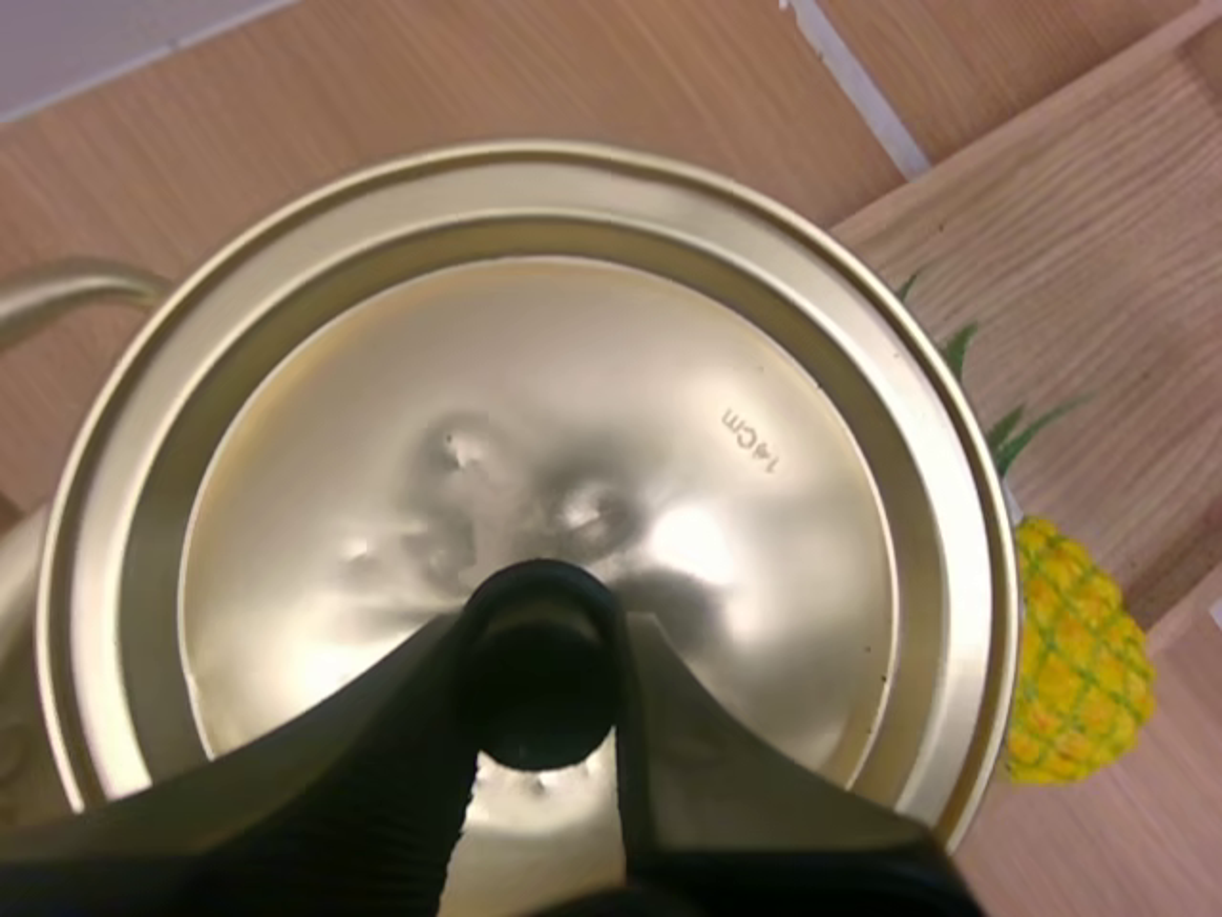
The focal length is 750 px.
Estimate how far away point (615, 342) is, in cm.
14.0
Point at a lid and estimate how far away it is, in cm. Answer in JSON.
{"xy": [764, 480], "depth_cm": 14.3}
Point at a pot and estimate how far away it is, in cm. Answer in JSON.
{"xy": [67, 291], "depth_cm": 11.5}
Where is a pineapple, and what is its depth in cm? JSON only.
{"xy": [1074, 652], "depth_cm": 16.8}
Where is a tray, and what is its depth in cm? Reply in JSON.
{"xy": [1070, 287], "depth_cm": 25.3}
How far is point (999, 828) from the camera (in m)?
0.228
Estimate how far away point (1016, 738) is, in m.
0.171
